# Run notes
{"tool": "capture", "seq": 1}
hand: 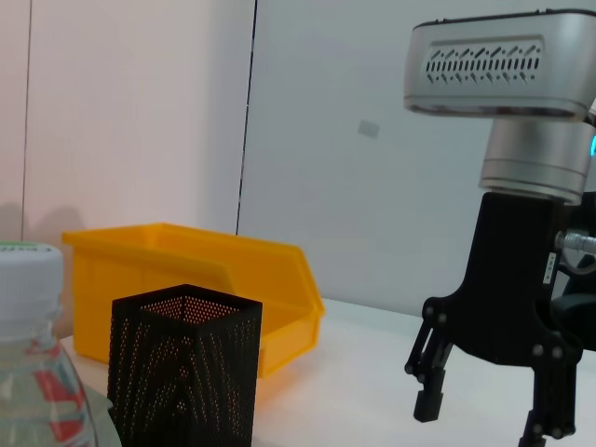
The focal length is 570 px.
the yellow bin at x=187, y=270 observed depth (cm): 46.3
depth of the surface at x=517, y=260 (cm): 27.9
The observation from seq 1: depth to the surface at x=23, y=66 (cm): 52.8
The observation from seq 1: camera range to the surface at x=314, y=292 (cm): 56.0
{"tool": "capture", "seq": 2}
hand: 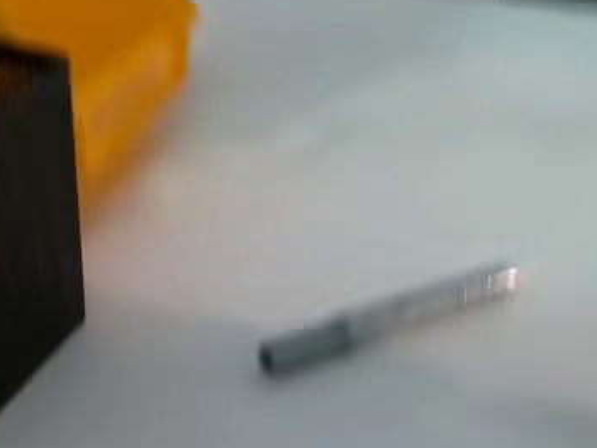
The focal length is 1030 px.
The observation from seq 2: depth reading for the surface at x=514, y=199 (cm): 51.2
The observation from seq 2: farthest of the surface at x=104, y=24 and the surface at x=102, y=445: surface at x=104, y=24
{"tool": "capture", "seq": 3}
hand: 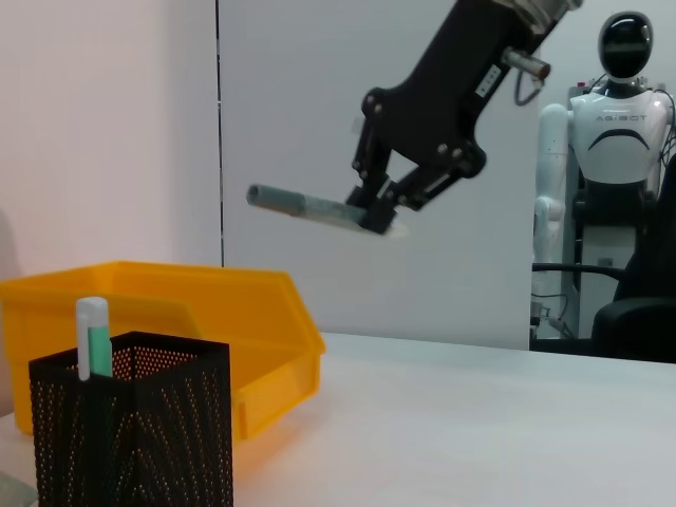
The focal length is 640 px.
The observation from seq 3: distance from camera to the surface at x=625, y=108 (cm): 202.0
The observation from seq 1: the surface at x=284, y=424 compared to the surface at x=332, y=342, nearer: surface at x=284, y=424
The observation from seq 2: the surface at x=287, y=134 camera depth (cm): 56.0
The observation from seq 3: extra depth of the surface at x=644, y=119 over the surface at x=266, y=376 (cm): 157.5
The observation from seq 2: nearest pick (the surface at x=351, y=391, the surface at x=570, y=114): surface at x=351, y=391
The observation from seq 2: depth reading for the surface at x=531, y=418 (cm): 36.8
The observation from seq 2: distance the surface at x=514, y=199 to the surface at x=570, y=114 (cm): 12.7
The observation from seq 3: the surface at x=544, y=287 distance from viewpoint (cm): 235.1
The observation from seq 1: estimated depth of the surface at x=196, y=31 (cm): 75.0
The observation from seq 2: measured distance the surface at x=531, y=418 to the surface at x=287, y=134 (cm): 24.3
